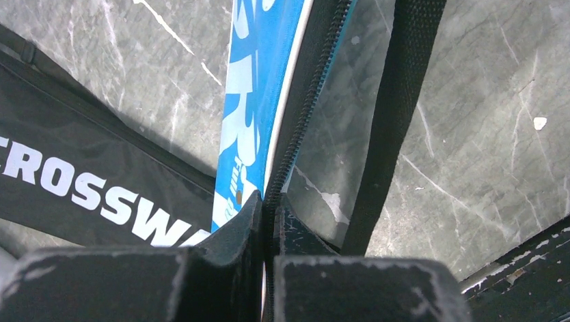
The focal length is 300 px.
[INFO] true distance point (99, 20) to point (480, 149): 39.6 cm
[INFO] true distance point (355, 23) to point (382, 299): 26.3 cm
[INFO] true distance point (206, 26) to point (14, 307): 29.9 cm
[INFO] point (480, 149) z-depth: 24.3 cm
[INFO] closer: point (519, 148) or point (382, 299): Point (382, 299)
[INFO] point (206, 26) camera range: 28.6 cm
